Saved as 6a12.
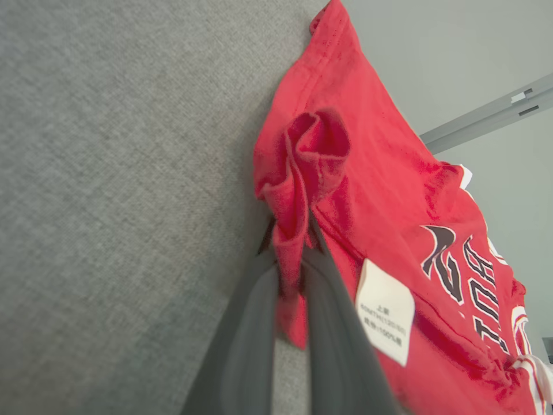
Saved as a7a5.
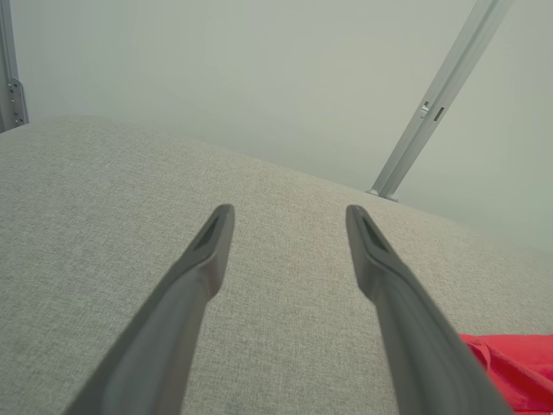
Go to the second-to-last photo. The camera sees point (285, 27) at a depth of 17.4 cm.
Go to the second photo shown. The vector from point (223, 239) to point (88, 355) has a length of 14.8 cm.
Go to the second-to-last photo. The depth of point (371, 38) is 53.6 cm.
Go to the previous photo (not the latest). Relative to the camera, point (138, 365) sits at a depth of 7.7 cm.
